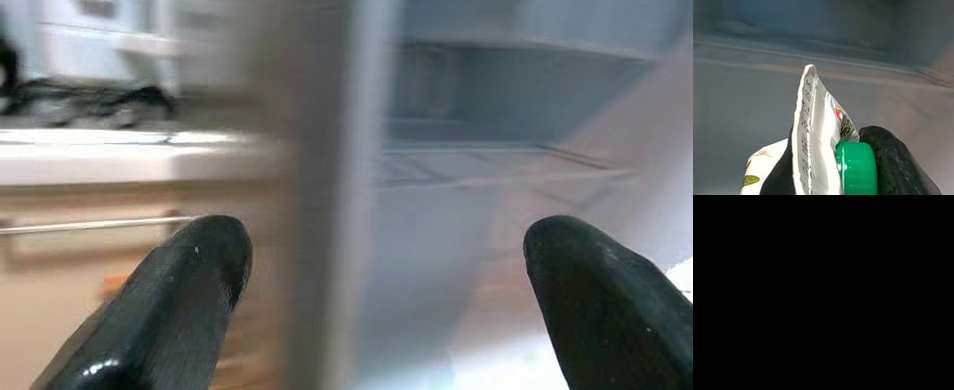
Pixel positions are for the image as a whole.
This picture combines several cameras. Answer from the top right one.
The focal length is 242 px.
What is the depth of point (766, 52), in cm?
31.7
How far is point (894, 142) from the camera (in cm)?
7.4
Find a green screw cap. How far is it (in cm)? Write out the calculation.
Position in the image: (858, 185)
Opposite edges: (842, 188), (877, 182)
Apparent size = √((877 − 842)² + (188 − 182)²) = 36 px
Actual size ≈ 1.0 cm
Distance from the camera = focal length × actual size ÷ apparent size = 242 × 1.0 ÷ 36 = 6.7 cm
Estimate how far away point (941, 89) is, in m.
0.28
